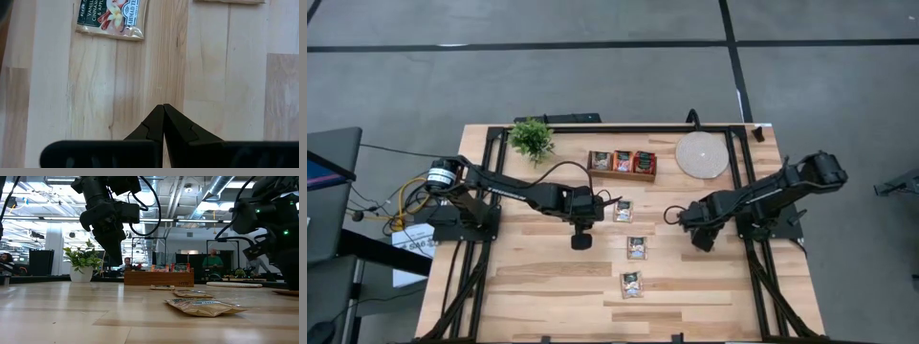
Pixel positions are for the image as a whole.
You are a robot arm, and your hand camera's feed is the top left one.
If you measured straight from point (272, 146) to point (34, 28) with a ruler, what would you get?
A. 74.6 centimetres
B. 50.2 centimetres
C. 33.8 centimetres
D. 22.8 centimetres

D

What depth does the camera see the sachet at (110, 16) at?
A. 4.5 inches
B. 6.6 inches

B

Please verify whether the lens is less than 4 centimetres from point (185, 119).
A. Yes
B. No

B

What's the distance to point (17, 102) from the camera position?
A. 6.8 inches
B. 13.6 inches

A

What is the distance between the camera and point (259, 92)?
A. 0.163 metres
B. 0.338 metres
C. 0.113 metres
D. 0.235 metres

A

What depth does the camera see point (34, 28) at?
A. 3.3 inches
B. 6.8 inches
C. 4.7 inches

B

